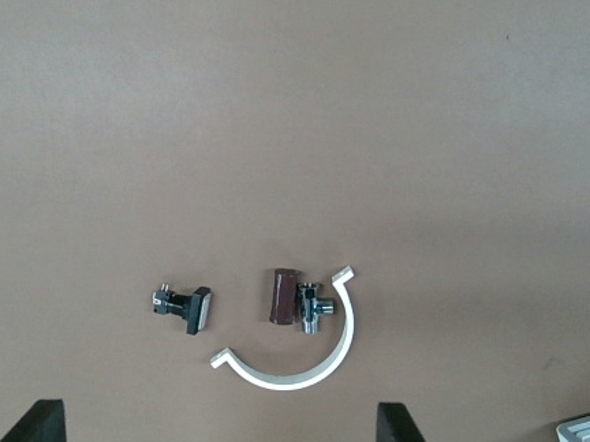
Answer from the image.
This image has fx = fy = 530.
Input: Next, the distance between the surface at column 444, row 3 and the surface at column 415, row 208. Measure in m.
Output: 0.223 m.
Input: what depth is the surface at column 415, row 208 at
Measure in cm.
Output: 61.8 cm.
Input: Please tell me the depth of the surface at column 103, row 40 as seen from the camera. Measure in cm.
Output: 57.4 cm.
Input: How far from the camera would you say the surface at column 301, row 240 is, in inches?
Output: 24.3 in.
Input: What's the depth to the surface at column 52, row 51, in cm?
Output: 57.3 cm.
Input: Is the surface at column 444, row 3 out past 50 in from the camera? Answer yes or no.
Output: No.
